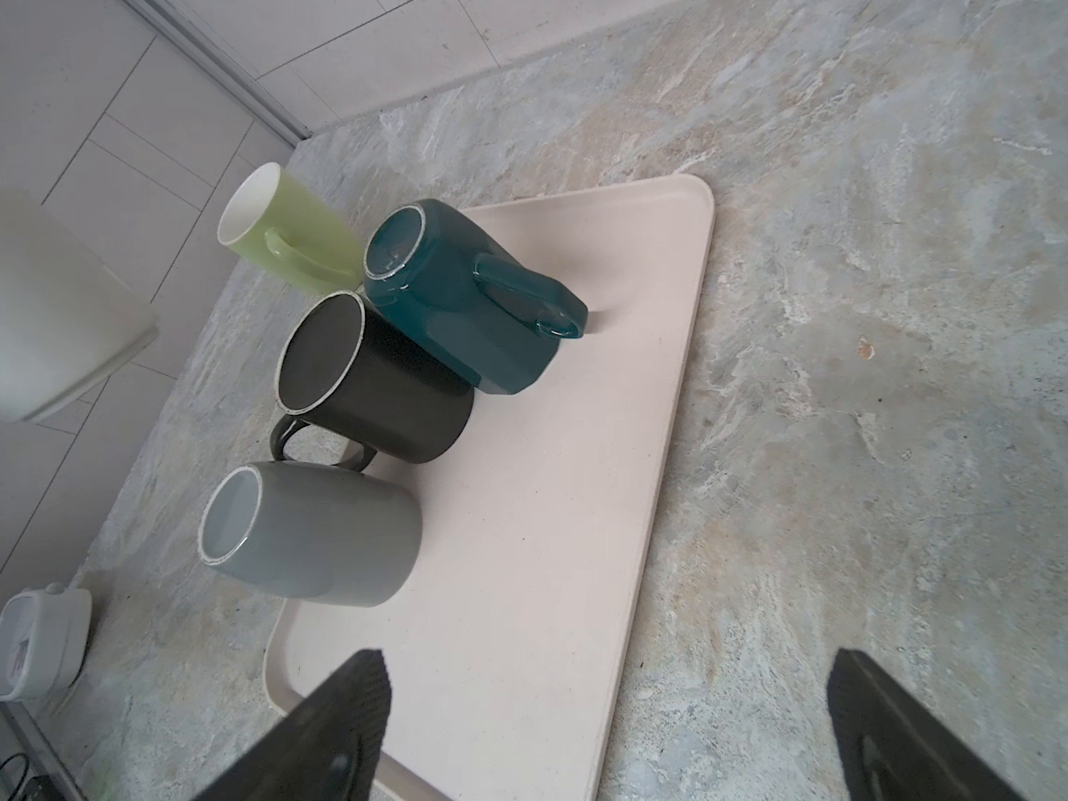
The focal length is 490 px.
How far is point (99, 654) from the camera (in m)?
0.484
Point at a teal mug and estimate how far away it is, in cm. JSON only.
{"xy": [487, 315], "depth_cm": 29.8}
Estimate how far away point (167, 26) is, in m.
0.632
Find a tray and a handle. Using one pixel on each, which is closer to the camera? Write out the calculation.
Tray: at (501, 633), depth ≈ 28.8 cm
Handle: at (559, 321), depth ≈ 31.9 cm
Compare the depths: 28.8 < 31.9
Answer: tray
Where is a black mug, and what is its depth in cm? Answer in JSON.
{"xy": [362, 384], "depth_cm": 29.4}
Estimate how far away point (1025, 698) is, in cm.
18.3
